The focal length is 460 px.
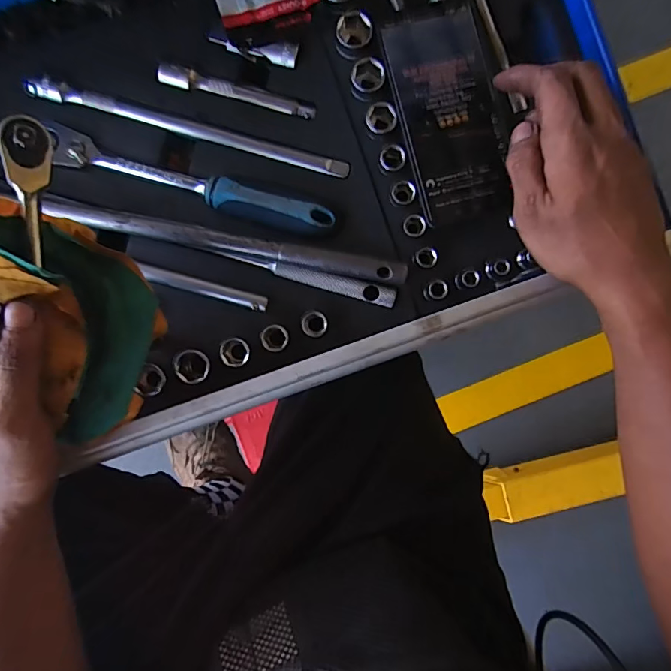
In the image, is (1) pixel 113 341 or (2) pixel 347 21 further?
(2) pixel 347 21

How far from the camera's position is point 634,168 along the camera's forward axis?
0.28m

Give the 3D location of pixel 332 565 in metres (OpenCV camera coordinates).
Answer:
(-0.003, 0.187, 0.373)

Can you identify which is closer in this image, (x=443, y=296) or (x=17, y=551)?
(x=17, y=551)

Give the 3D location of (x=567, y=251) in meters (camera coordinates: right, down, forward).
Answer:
(0.149, -0.054, 0.296)

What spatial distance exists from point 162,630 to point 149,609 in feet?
0.06

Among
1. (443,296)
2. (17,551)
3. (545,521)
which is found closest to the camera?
(17,551)

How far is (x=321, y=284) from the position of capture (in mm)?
355

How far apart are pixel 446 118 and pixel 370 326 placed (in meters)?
0.17

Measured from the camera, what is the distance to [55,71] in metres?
0.36

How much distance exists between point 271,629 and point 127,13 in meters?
0.51

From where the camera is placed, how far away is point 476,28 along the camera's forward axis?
354 mm

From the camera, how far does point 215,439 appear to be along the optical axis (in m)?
0.73

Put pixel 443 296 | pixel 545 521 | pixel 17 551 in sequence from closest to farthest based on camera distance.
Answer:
pixel 17 551
pixel 443 296
pixel 545 521

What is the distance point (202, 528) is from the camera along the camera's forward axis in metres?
0.42

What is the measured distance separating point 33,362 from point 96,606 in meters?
0.22

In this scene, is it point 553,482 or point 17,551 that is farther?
point 553,482

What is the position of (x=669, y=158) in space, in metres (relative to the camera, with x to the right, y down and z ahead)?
(0.957, -0.506, 1.314)

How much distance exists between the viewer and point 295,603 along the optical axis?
1.181 feet

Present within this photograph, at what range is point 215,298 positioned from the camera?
35.1 centimetres

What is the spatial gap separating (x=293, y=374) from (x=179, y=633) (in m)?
0.23

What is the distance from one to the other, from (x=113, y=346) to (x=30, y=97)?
21.9 centimetres

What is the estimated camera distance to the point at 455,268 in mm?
356
